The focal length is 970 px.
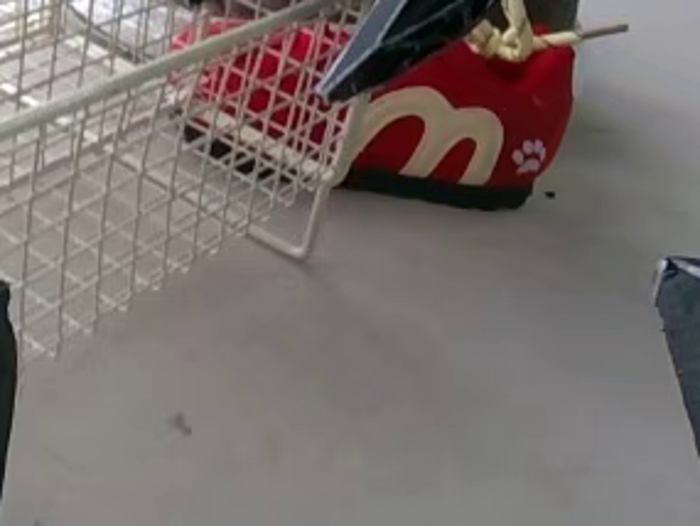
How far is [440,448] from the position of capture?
28.2 cm

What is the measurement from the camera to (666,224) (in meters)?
0.420

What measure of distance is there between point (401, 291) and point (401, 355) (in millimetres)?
34

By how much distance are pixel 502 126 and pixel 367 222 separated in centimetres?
6.4

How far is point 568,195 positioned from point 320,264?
13.5 centimetres

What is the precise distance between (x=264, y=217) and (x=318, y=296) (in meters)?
0.043

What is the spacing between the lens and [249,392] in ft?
0.924

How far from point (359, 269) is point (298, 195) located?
4.6cm

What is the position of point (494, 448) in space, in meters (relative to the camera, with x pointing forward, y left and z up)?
(0.287, -0.041, -0.053)

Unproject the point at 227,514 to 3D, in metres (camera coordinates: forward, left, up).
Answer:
(0.244, 0.031, -0.063)

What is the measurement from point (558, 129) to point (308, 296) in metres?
0.137

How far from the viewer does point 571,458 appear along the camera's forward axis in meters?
0.292

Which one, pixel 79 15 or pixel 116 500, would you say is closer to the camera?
pixel 116 500

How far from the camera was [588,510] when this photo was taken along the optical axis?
10.90 inches

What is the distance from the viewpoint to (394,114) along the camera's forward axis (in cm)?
37.1

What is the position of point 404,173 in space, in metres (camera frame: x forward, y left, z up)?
(0.386, -0.021, 0.035)

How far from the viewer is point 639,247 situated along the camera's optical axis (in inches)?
15.82

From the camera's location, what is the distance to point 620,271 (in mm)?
383

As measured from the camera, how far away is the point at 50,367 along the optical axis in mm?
269
